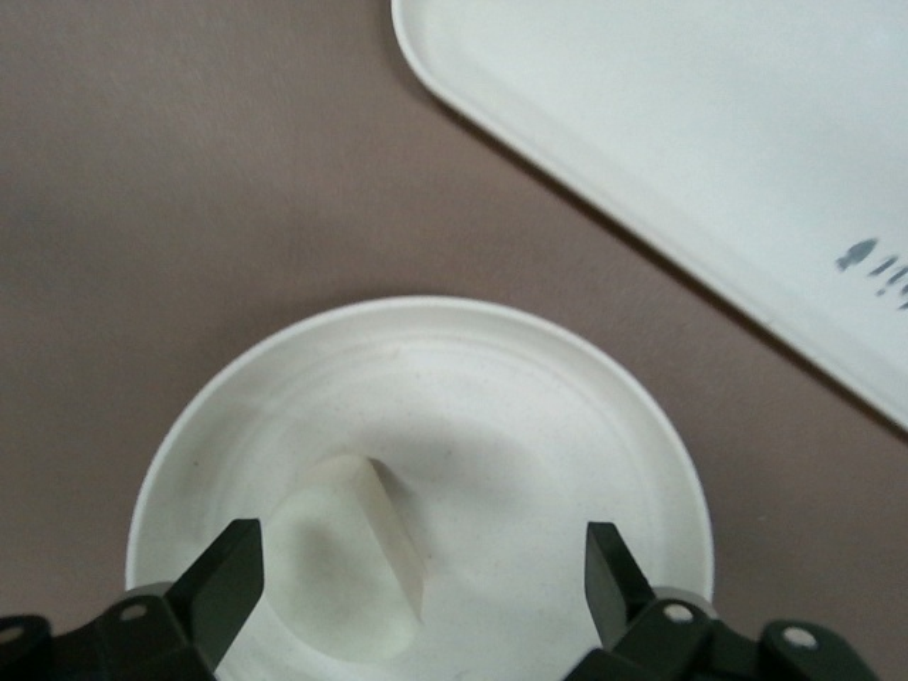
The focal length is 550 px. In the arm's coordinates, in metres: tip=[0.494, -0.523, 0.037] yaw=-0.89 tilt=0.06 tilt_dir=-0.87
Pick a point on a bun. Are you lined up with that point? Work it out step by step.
Bun: pixel (355, 559)
Spot straight below the gripper: (424, 506)
Error right in the picture: about -0.021 m
Error up in the picture: about -0.002 m
Picture right, in the arm's axes = (cos(yaw), sin(yaw)) = (cos(-0.89), sin(-0.89)) = (0.629, -0.777)
Picture up, in the arm's axes = (-sin(yaw), cos(yaw)) = (0.777, 0.629)
Move = error right * picture right + error up * picture up = -0.021 * (0.629, -0.777) + (-0.002) * (0.777, 0.629) = (-0.015, 0.015) m
New position = tip + move = (0.494, -0.523) + (-0.015, 0.015) = (0.479, -0.508) m
Distance to move = sqrt((-0.015)^2 + 0.015^2) = 0.021 m
Lined up (within 0.02 m)? 0.021 >= 0.02, so no
